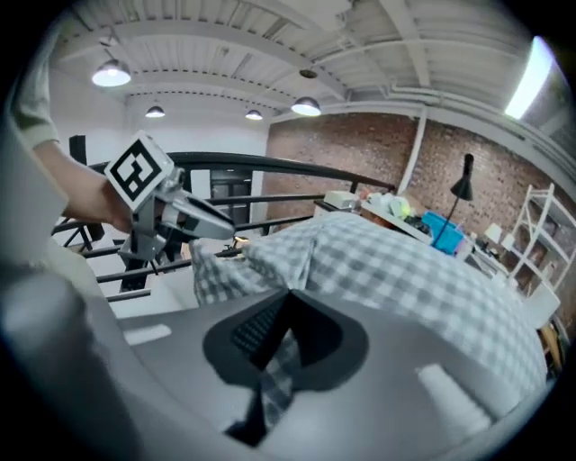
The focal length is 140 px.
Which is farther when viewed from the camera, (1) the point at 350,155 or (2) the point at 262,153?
(2) the point at 262,153

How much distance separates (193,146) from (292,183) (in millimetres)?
3924

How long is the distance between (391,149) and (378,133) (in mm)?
456

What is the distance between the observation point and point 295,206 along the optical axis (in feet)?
15.554

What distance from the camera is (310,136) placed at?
3702 mm

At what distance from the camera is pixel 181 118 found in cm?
313.7

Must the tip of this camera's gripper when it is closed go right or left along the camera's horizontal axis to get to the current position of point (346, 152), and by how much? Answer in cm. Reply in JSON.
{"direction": "right", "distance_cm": 137.7}

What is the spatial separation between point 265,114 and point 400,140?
5.355 m

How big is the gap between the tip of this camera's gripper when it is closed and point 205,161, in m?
0.613

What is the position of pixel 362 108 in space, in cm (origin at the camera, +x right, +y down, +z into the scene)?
(163.3, -258.9, 227.7)

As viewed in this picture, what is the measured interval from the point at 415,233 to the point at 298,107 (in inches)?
102.69

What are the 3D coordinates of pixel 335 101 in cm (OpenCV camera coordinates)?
(121.2, -324.4, 276.3)

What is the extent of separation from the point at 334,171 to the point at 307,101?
1.857 metres

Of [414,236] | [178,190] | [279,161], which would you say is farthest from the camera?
[279,161]

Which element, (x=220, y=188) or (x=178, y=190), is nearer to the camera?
(x=178, y=190)

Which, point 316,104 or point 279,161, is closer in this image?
point 279,161

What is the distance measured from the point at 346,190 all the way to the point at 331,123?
1.873 m

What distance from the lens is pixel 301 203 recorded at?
4486mm

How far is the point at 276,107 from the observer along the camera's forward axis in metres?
4.648

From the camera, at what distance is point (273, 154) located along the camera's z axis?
5.537m

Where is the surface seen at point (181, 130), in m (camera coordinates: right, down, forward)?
(-3.706, -3.218, 3.355)

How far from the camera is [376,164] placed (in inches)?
93.71

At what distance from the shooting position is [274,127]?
17.235ft

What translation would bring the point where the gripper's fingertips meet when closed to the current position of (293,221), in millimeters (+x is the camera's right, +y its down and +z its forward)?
(40, -75, 911)

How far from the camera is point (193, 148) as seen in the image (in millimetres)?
3956

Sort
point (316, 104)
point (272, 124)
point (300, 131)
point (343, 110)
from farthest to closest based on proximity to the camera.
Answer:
point (272, 124) > point (300, 131) > point (343, 110) > point (316, 104)
